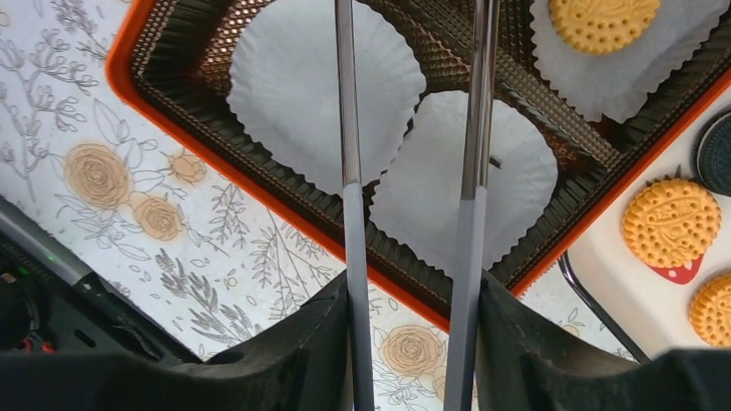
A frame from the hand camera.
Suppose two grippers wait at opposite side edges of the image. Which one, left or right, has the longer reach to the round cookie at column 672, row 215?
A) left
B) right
A)
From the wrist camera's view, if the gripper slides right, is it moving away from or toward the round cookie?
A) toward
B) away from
A)
